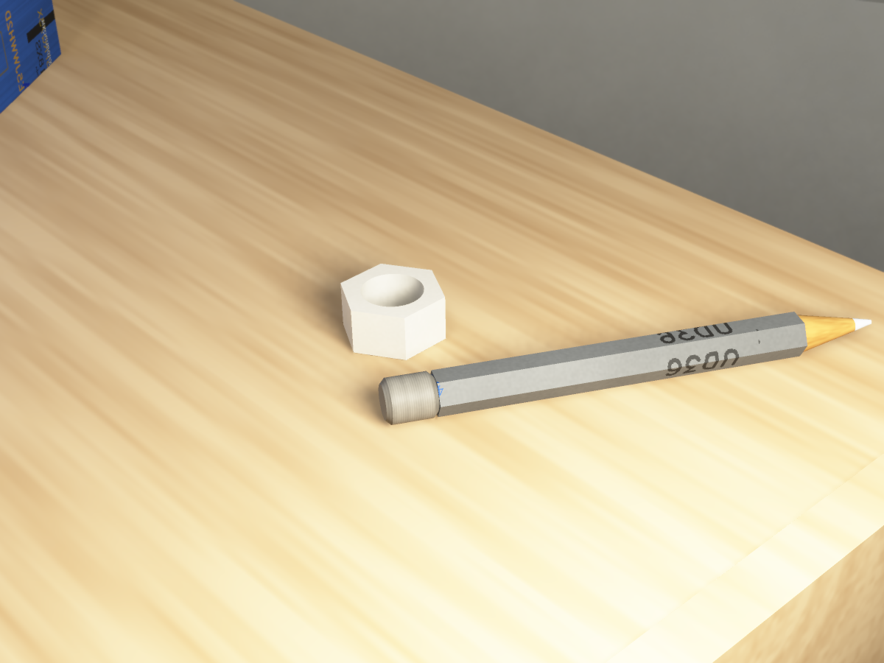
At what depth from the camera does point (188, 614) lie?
0.22 metres

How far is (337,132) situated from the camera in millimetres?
374

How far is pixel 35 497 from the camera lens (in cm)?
24.8

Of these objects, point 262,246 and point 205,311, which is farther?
point 262,246

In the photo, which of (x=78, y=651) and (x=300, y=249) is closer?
(x=78, y=651)

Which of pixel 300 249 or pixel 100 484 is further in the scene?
pixel 300 249

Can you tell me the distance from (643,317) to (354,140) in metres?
0.11

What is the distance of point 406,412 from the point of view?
260 mm

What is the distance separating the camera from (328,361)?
28.3cm

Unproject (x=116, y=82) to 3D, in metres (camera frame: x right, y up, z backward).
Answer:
(-0.094, 0.071, -0.405)

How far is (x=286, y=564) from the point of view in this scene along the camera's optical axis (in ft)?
0.76

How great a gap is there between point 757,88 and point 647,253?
22.24 inches

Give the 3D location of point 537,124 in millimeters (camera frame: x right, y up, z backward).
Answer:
(62, 134, -916)

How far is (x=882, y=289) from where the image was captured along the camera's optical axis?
30.2 centimetres

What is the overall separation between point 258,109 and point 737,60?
1.704ft

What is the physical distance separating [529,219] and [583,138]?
59.0 cm

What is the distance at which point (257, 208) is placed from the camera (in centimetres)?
33.8

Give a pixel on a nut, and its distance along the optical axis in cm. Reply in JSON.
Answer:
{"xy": [393, 323], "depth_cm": 27.8}
